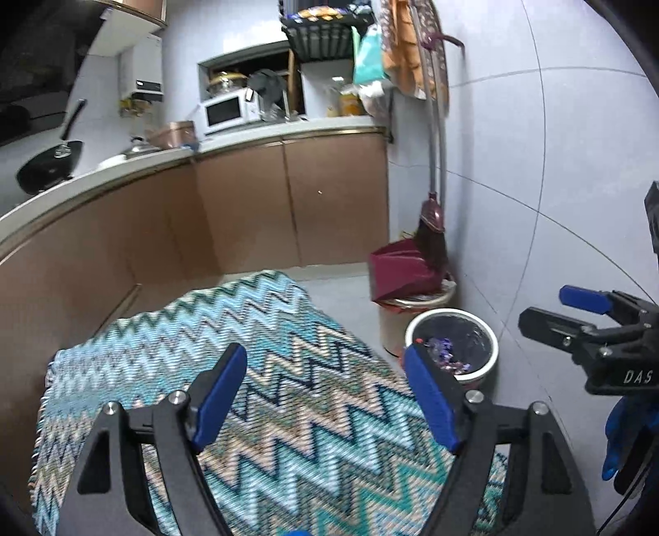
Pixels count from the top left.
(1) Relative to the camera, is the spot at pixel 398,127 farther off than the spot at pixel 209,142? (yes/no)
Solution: no
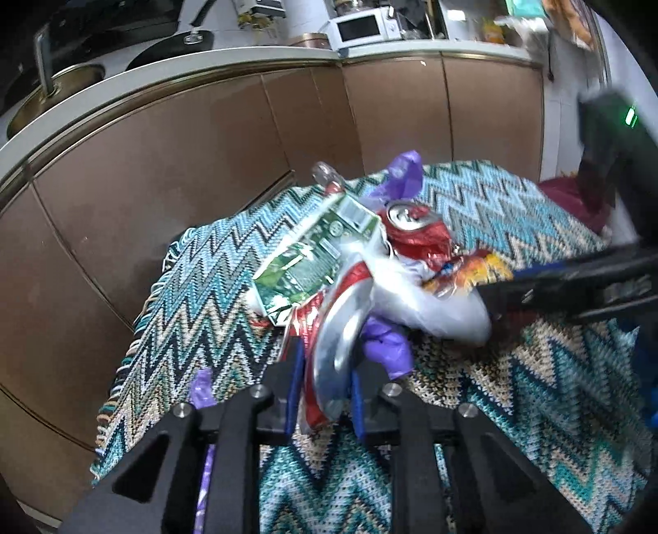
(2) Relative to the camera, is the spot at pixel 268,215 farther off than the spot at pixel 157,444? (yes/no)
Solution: yes
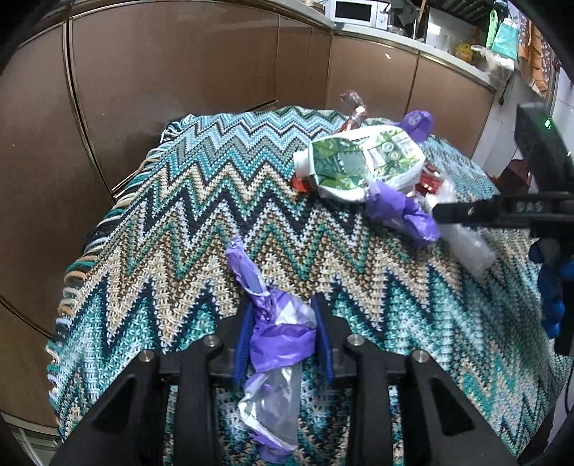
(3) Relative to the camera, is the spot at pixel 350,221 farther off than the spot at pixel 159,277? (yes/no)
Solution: yes
